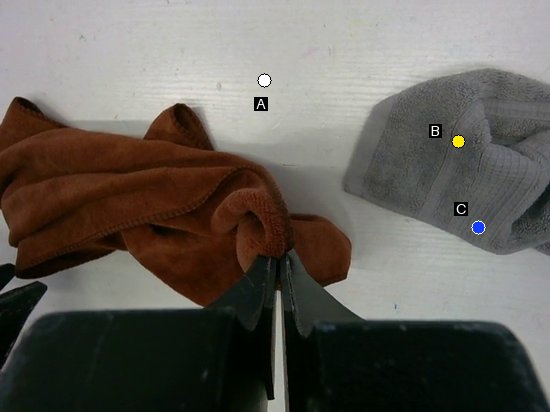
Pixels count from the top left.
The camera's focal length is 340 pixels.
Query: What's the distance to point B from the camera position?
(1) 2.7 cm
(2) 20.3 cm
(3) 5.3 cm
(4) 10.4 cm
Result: (2)
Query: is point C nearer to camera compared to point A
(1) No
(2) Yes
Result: (2)
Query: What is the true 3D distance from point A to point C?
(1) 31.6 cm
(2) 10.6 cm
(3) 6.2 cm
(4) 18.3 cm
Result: (4)
